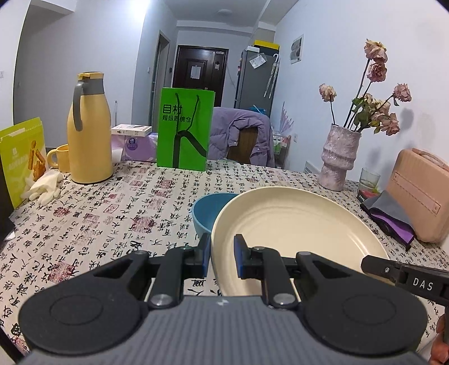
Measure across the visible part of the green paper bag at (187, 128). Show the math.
Actual size ≈ 17.5 cm
Opposite edges: (158, 125), (210, 131)
Size in pixels = √((210 − 158)² + (131 − 125)²) = 52 px
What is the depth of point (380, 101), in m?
0.578
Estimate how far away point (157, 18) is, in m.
2.475
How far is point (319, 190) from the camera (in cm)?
71.2
